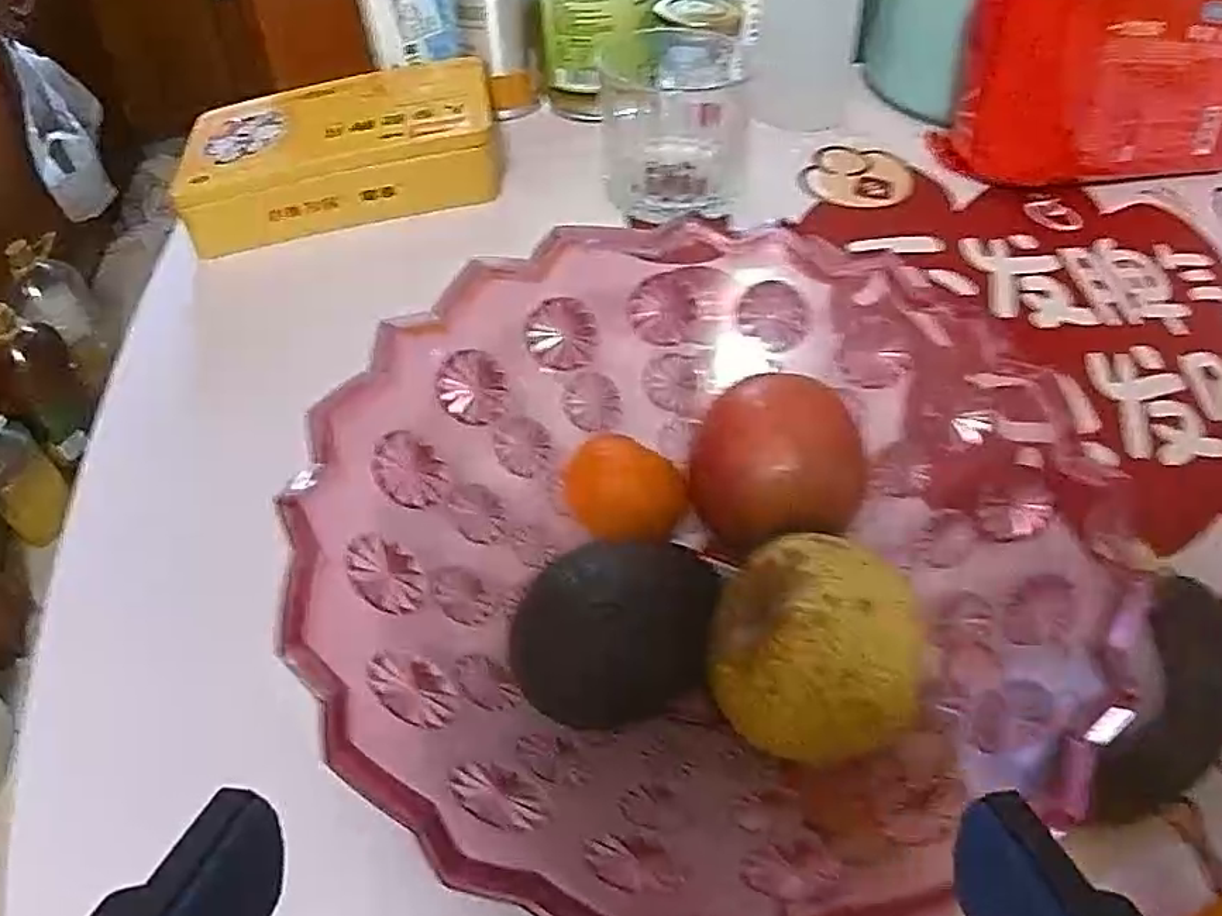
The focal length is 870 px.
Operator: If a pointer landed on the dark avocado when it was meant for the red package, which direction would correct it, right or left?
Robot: right
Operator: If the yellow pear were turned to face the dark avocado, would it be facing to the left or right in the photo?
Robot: left
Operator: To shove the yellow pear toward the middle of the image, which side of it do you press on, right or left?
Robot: right
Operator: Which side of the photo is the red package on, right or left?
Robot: right
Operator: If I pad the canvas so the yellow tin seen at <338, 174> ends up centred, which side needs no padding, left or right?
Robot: right
